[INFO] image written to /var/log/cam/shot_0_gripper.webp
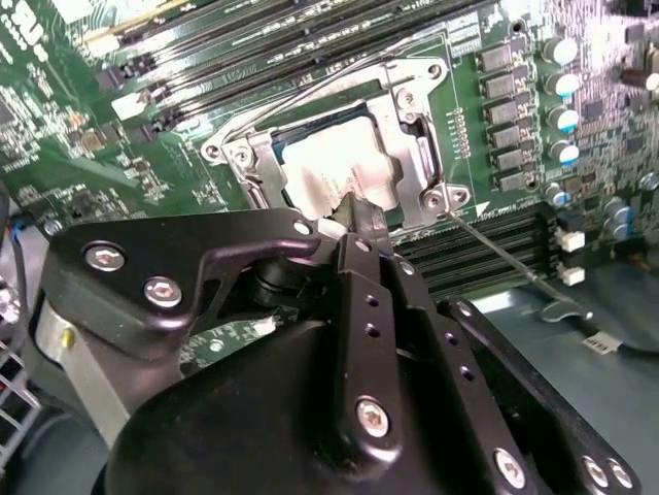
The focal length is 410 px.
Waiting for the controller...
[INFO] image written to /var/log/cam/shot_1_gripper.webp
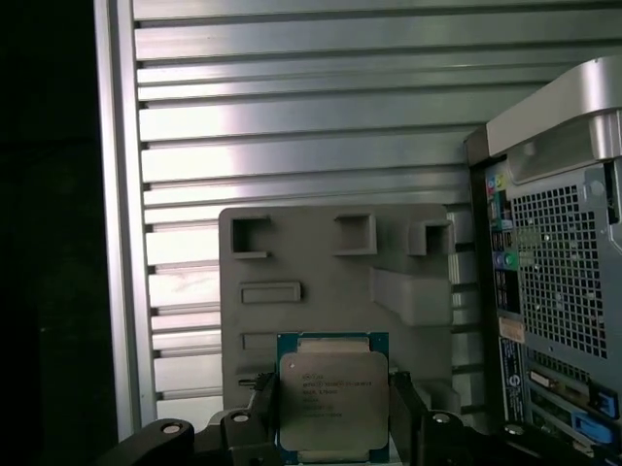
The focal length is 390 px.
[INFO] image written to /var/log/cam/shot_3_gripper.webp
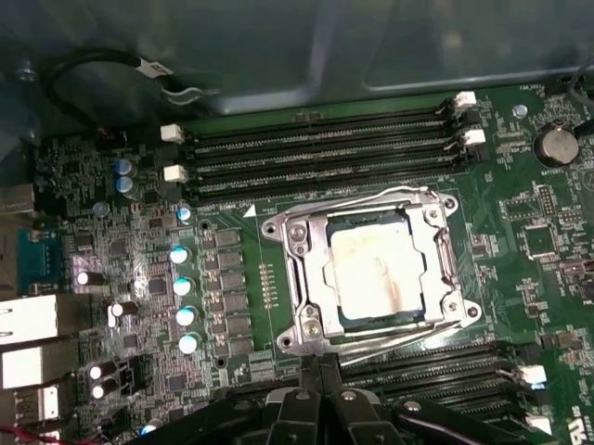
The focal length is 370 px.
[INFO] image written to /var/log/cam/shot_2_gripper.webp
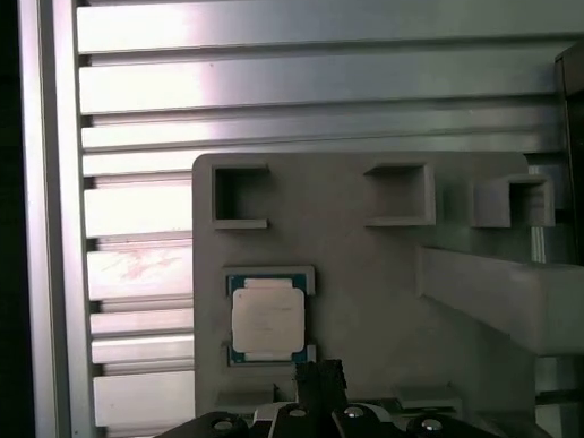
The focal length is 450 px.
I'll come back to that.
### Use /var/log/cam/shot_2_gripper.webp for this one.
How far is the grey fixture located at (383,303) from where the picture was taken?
28.7 centimeters

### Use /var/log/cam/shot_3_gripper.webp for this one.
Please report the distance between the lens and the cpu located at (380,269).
17.7 centimeters

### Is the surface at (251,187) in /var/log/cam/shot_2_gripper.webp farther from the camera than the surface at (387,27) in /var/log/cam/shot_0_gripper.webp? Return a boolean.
true

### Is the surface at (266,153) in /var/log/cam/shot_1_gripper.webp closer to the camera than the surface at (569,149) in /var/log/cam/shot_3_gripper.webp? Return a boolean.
false

